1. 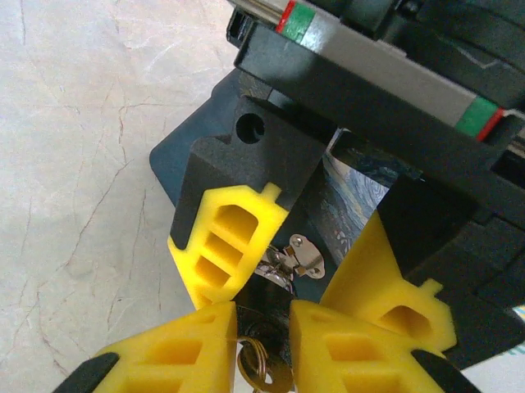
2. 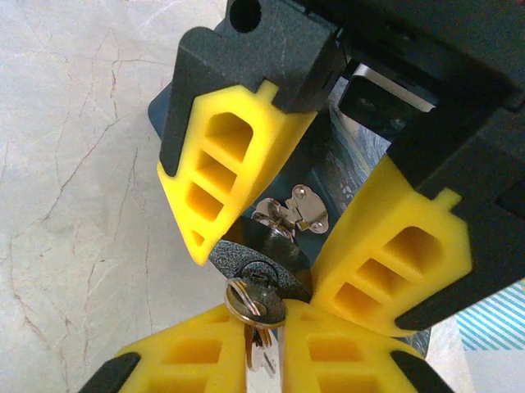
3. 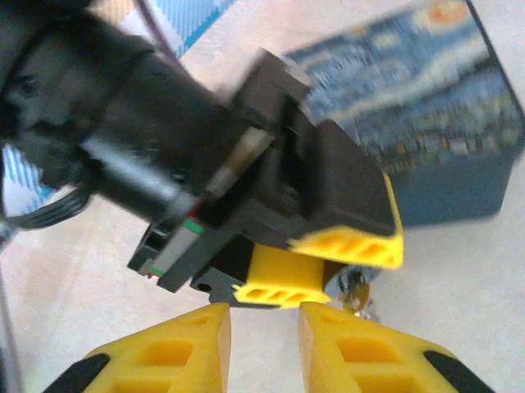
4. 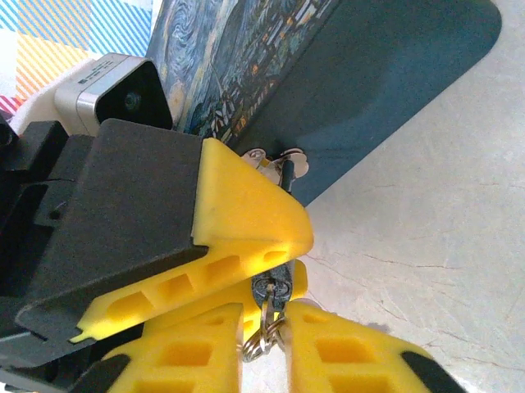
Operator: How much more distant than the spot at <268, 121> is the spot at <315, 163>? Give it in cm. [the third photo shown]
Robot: Roughly 3.6 cm
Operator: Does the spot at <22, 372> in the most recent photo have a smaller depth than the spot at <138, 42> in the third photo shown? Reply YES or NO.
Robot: YES
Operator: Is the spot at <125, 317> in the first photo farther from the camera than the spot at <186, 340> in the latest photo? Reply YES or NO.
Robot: YES
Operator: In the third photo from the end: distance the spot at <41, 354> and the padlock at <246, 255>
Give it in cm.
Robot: Roughly 8.1 cm
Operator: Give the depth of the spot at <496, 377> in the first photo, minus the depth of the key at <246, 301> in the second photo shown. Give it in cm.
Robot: 32.3 cm
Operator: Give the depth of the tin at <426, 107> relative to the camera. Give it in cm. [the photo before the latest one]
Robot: Roughly 16.9 cm
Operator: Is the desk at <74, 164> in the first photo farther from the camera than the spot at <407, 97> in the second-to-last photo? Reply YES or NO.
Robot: NO
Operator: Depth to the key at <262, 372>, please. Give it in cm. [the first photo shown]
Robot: Roughly 9.5 cm
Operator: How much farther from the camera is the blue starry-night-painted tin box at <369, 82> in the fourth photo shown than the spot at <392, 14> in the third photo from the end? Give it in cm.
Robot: 6.6 cm
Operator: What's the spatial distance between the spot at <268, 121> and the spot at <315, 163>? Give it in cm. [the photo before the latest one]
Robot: Roughly 4.1 cm
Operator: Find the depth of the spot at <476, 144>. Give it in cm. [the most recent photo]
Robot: Roughly 11.8 cm
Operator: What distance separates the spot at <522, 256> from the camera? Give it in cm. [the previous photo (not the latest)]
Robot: Roughly 18.0 cm
